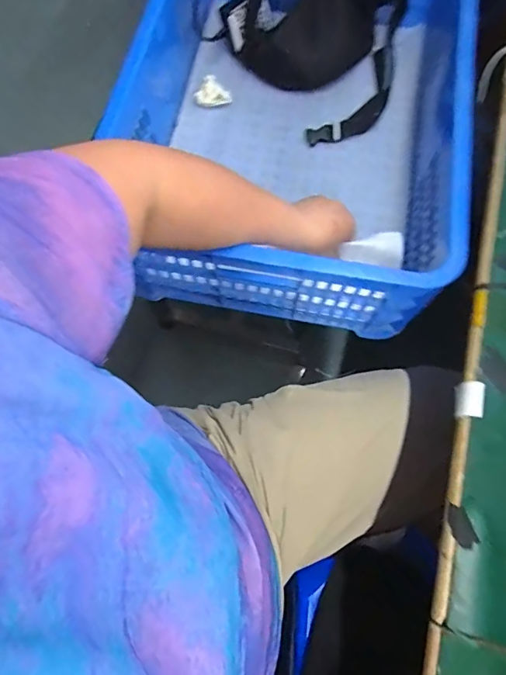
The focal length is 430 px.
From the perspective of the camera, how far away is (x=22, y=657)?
5.57 inches

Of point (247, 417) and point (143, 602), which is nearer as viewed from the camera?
point (143, 602)

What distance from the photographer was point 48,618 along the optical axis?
16.1 centimetres

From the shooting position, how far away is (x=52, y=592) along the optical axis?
165mm

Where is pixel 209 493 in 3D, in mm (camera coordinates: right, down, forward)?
(-27, 98, 273)

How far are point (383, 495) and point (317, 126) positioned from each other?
56.5 centimetres

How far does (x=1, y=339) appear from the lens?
0.521 ft

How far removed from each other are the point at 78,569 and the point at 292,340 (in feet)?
3.189

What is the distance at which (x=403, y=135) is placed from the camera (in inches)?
26.89

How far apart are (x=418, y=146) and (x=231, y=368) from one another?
27.13 inches

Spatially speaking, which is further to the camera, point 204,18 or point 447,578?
point 204,18

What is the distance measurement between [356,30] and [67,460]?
0.818 m

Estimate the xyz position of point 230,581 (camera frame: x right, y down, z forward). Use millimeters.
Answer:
(-14, 147, 262)

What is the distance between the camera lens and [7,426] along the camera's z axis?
156 mm

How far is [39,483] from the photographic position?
0.524 ft

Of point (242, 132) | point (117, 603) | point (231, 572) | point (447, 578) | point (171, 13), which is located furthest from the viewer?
point (242, 132)

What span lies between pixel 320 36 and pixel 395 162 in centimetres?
23.5

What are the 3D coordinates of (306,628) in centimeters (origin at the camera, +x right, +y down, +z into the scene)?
(6.9, 38.0, 56.5)

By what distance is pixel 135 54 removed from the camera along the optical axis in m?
0.521

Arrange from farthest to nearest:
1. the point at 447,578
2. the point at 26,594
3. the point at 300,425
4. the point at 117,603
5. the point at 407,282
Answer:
the point at 300,425
the point at 407,282
the point at 447,578
the point at 117,603
the point at 26,594

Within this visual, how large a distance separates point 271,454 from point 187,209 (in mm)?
274

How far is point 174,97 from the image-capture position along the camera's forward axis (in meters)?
0.697

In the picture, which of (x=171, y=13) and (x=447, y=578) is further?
(x=171, y=13)
